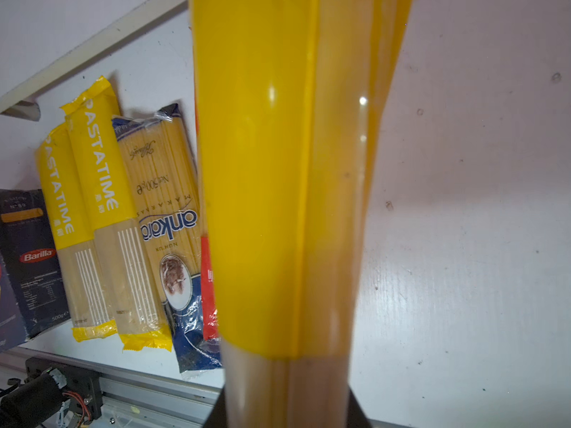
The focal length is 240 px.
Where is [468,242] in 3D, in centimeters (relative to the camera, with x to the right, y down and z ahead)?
(13.8, 2.0, 18.5)

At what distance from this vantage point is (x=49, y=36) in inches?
9.01

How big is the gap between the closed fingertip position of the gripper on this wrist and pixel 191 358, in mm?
214

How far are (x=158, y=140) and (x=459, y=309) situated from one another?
0.31 meters

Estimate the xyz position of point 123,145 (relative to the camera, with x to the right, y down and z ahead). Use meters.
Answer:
(-0.182, -0.072, 0.264)

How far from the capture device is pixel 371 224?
207 millimetres

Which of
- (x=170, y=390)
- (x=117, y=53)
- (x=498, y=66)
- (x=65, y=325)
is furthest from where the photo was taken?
(x=65, y=325)

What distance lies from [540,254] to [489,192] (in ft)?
0.17

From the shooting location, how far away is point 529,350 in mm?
179

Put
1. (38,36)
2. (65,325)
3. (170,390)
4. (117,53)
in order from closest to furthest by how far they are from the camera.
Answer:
(38,36)
(117,53)
(170,390)
(65,325)

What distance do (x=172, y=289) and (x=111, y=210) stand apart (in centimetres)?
12.2

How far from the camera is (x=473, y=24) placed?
0.557 feet

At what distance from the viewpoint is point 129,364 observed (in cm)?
34.4

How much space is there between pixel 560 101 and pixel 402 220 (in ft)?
0.38

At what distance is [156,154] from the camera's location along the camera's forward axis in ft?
0.82

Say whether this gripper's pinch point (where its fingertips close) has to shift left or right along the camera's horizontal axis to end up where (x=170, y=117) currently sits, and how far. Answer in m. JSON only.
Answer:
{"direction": "left", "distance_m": 0.118}

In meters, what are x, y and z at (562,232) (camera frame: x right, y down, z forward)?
(0.186, 0.011, 0.166)

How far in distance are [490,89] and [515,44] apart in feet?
0.09

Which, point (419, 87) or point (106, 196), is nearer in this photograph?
point (419, 87)

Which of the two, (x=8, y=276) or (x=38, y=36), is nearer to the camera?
(x=38, y=36)

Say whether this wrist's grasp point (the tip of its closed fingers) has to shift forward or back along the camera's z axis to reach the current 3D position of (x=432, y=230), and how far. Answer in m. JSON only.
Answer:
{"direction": "forward", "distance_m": 0.098}

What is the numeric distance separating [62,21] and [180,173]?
6.52 inches

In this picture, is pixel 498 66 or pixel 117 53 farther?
pixel 117 53

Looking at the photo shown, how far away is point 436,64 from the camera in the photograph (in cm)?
18.0

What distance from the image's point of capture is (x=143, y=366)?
0.33 meters

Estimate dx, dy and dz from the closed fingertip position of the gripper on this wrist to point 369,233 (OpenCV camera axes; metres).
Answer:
(0.076, -0.034, 0.114)

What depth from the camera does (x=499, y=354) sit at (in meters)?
0.18
